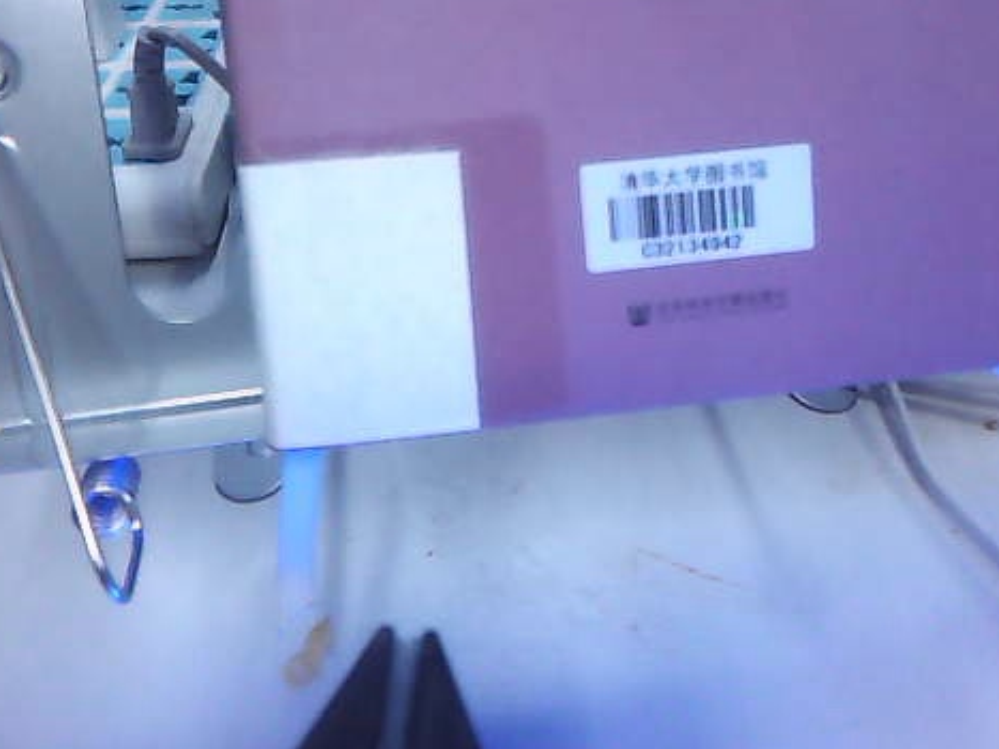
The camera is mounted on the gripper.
can u tell if the book at (655,63) is left or right of gripper
right

What is the forward (approach-axis) distance from the jaw tips to the book at (655,63) (centimetres)? Just the number.
8.1

From the gripper's perspective, how far above or below its aim is the book at (655,63) (centimetres)?
3.3 up

